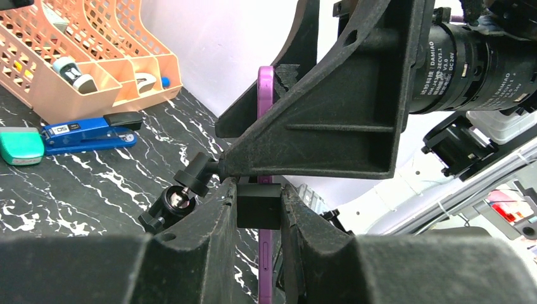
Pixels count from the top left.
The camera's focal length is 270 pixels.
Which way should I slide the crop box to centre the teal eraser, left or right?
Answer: left
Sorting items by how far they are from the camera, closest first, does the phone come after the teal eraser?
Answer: no
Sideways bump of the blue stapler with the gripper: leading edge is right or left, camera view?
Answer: left
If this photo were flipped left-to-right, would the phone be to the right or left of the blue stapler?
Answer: left
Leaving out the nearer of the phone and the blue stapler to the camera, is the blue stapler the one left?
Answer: yes
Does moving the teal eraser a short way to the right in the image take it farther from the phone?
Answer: no
